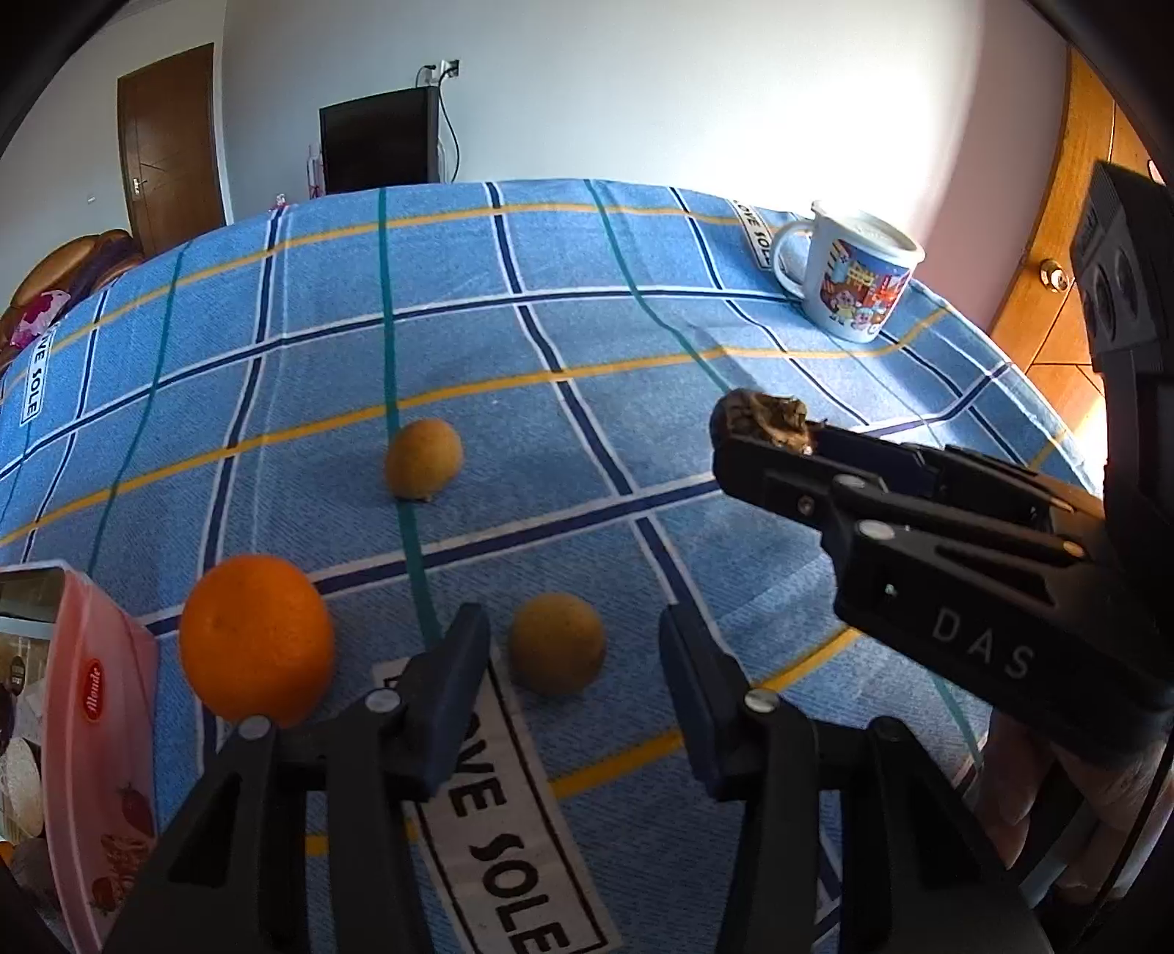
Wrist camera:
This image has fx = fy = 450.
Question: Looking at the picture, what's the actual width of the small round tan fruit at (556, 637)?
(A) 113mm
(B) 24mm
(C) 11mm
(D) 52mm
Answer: B

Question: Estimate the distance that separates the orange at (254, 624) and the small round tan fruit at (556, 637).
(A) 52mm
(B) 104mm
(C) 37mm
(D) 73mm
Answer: D

